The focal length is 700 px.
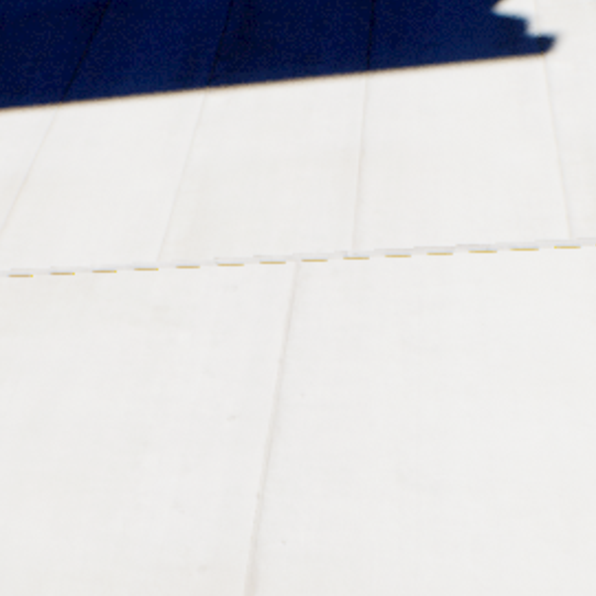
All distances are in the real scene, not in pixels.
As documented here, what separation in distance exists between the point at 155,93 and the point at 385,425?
3.71 m

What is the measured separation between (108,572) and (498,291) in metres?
2.51

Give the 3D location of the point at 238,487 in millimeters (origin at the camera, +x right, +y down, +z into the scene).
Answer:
(-287, 929, 3308)

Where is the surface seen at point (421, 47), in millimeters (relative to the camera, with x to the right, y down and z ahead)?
(936, -1832, 5706)

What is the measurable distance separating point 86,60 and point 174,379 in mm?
3760

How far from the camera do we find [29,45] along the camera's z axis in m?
6.88

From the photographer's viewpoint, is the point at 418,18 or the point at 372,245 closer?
the point at 372,245

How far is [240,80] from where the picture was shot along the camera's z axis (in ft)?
19.2

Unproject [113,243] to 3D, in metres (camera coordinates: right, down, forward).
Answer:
(-1.22, -0.32, 4.81)

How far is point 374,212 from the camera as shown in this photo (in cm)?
456

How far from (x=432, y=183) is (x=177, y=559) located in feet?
9.28

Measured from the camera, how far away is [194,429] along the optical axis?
3.60 m

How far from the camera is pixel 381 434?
339 cm

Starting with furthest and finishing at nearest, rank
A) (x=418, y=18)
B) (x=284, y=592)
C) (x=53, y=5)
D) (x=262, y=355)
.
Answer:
1. (x=53, y=5)
2. (x=418, y=18)
3. (x=262, y=355)
4. (x=284, y=592)

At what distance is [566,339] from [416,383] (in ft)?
2.63

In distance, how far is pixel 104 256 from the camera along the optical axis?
186 inches

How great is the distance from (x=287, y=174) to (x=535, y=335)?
2.10 meters

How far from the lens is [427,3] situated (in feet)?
20.1

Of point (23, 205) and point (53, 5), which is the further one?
point (53, 5)

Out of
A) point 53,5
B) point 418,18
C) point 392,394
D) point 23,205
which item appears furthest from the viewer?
point 53,5

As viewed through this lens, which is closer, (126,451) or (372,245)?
(126,451)

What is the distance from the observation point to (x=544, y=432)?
3.24 metres

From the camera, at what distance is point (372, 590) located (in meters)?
2.85
